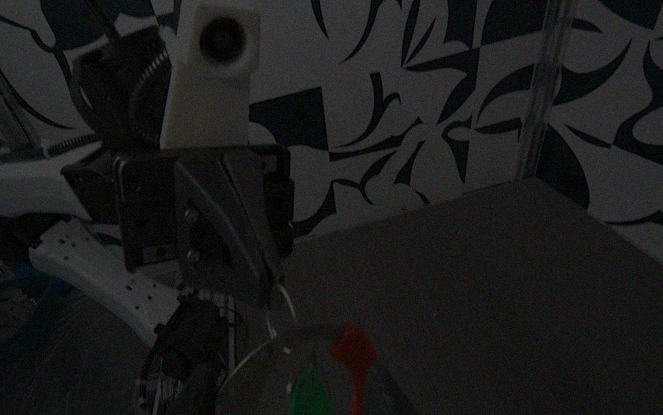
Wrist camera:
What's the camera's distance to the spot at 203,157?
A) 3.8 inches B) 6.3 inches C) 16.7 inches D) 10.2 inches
B
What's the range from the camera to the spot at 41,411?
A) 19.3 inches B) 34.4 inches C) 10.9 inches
A
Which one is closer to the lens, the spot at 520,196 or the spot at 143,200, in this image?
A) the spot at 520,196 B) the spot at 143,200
B
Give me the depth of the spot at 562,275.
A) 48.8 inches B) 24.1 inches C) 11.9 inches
B
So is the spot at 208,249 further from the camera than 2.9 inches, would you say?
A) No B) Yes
B
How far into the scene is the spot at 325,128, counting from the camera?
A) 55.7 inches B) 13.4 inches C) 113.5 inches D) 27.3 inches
D
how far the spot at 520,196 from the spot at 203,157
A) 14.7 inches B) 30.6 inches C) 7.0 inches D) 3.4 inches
B
